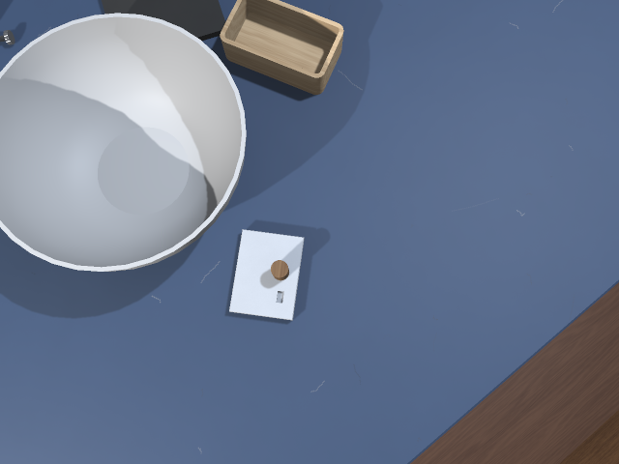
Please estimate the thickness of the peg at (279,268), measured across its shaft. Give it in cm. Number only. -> 1.3
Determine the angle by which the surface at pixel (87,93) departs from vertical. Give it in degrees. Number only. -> 38
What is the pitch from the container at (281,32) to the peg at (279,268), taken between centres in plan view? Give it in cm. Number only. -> 19.4
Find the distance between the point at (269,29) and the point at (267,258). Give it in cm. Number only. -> 20.3
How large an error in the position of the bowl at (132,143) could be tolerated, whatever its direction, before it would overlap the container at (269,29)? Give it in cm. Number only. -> 3.9
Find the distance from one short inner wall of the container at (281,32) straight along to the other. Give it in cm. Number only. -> 8.5
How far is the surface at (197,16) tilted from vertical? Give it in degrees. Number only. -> 90
